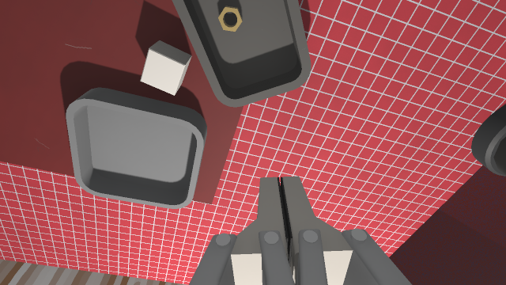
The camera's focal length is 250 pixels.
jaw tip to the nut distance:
145 millimeters
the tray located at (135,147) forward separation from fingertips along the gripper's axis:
141 millimeters
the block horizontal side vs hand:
left
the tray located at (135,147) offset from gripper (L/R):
134 millimeters left
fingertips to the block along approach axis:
114 millimeters
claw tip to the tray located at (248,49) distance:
144 millimeters
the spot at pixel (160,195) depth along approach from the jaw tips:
131 millimeters
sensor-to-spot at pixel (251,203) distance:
324 millimeters
